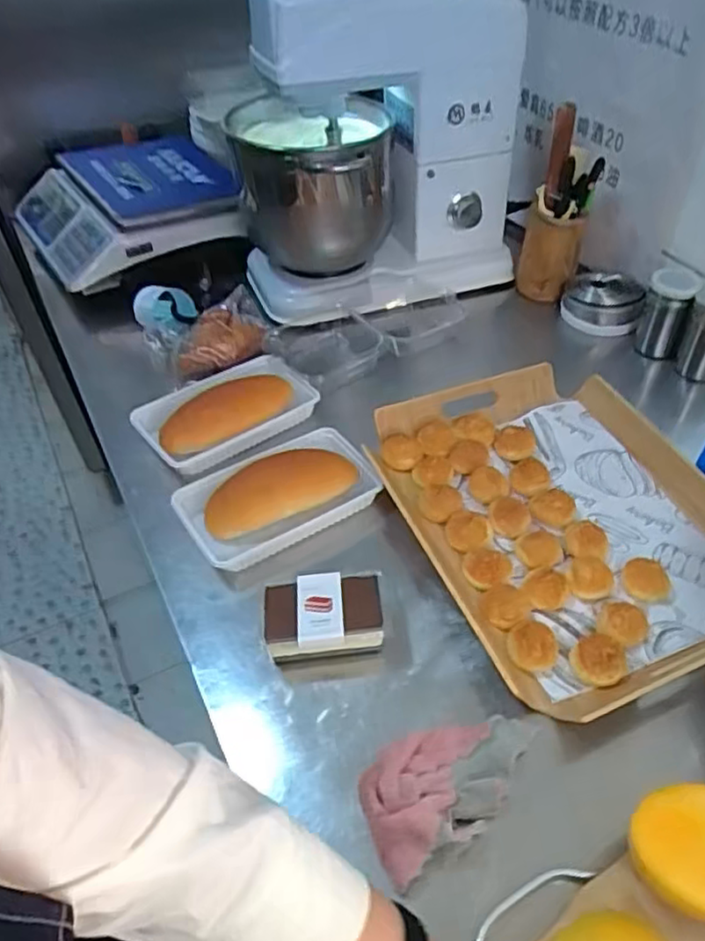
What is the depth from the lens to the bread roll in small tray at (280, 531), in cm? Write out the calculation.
Opposite edges: (192, 539), (362, 454)
True size across the view: about 20.8 cm
Size in pixels = sqrt((362 - 192)^2 + (539 - 454)^2) = 190 px
Focal length: about 650 px
Distance from the camera = focal length * true size / size in pixels = 650 * 20.8 / 190 = 71.2 cm
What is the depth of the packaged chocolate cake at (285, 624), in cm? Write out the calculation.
Opposite edges: (263, 627), (383, 612)
True size across the view: about 11.3 cm
Size in pixels = sqrt((383 - 263)^2 + (627 - 612)^2) = 121 px
Distance from the camera = focal length * true size / size in pixels = 650 * 11.3 / 121 = 60.7 cm
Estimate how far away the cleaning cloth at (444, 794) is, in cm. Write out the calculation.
Opposite edges: (374, 848), (529, 725)
True size across the view: about 15.9 cm
Size in pixels = sqrt((529 - 374)^2 + (848 - 725)^2) = 198 px
Distance from the camera = focal length * true size / size in pixels = 650 * 15.9 / 198 = 52.2 cm
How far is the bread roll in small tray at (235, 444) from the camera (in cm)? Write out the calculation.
Opposite edges: (152, 448), (305, 379)
True size across the view: about 20.6 cm
Size in pixels = sqrt((305 - 152)^2 + (448 - 379)^2) = 168 px
Distance from the camera = focal length * true size / size in pixels = 650 * 20.6 / 168 = 79.7 cm
